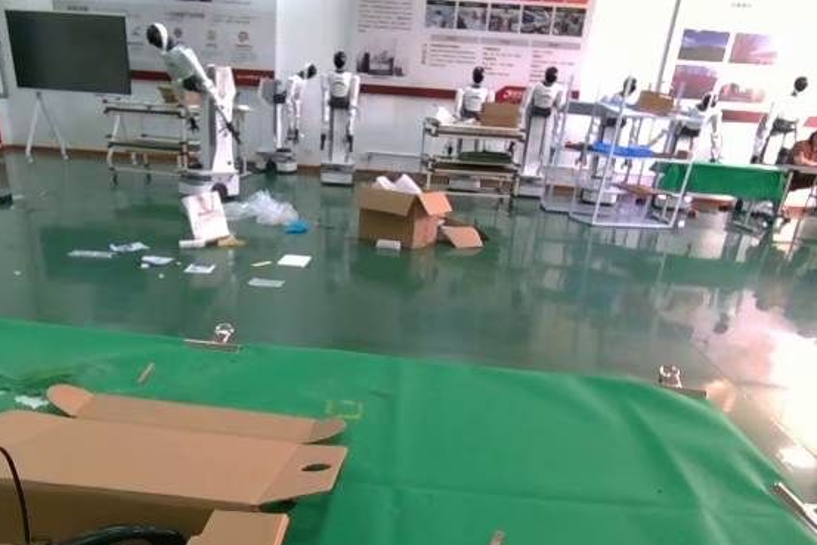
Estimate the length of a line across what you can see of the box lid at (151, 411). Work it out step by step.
True span ≈ 29.6 cm
Edge pixels: (48, 398), (337, 435)
Apparent span = sqrt((337 - 48)^2 + (435 - 398)^2) = 291 px
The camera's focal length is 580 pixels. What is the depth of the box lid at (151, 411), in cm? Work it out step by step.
Depth = focal length * true span / apparent span = 580 * 29.6 / 291 = 59.0 cm
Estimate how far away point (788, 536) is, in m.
0.480
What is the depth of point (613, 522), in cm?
48.3
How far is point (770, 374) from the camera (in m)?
2.668
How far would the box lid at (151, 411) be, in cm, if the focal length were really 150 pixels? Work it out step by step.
Depth = focal length * true span / apparent span = 150 * 29.6 / 291 = 15.3 cm
